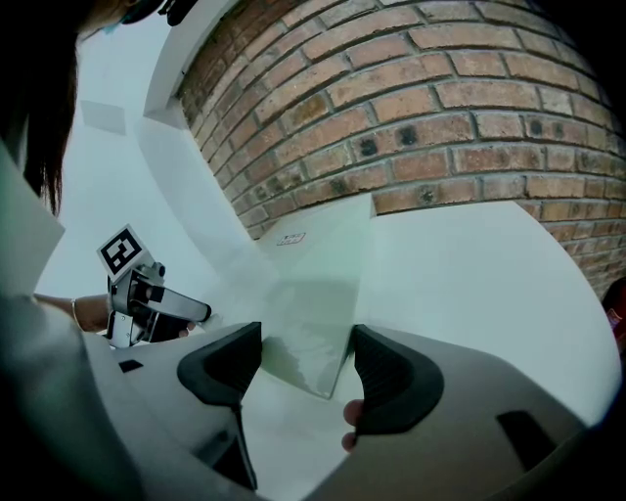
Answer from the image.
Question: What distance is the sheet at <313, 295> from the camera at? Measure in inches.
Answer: 4.7 inches.

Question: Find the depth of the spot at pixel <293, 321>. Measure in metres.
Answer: 0.109 metres.

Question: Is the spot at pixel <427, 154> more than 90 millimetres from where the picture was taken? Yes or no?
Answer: Yes.

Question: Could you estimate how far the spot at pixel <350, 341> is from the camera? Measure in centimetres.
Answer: 9.1 centimetres.

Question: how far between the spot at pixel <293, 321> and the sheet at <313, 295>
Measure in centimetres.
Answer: 2.6 centimetres.

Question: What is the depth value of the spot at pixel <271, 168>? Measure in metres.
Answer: 0.352 metres.

